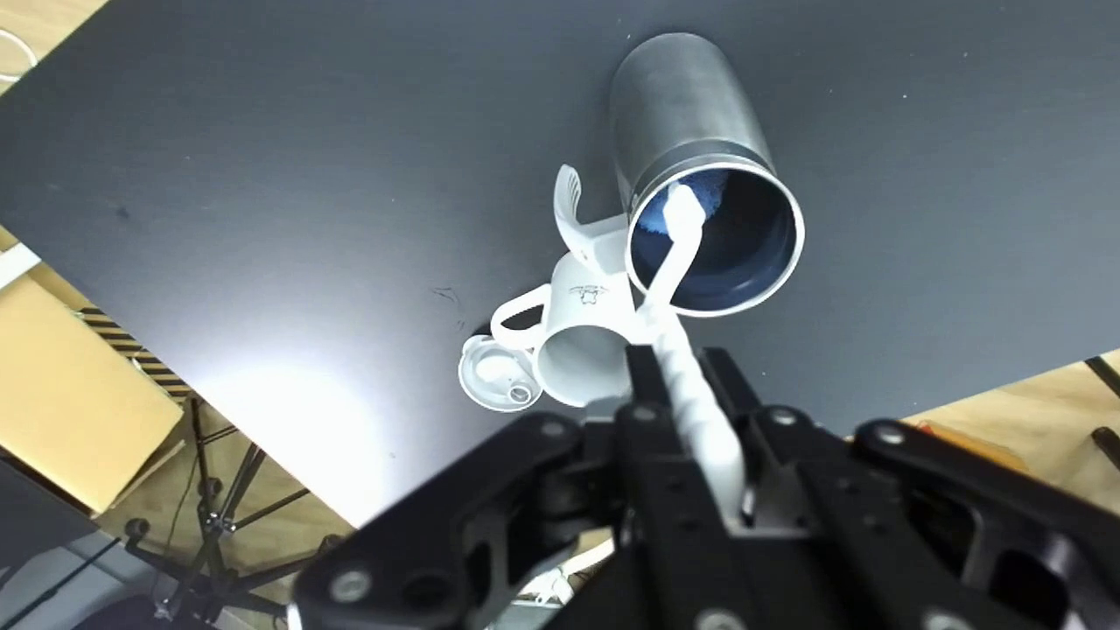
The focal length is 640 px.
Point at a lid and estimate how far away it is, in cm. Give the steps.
Position in the image: (495, 368)
Endpoints: (459, 360), (540, 393)
Size in pixels = sqrt((540 - 459)^2 + (393 - 360)^2) = 87 px
Actual size: about 9.0 cm
Distance = focal length * actual size / size in pixels = 640 * 9.0 / 87 = 66.2 cm
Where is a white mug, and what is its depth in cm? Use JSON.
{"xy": [577, 373], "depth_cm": 53.0}
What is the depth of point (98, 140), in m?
0.548
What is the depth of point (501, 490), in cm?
10.2
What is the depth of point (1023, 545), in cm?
9.9
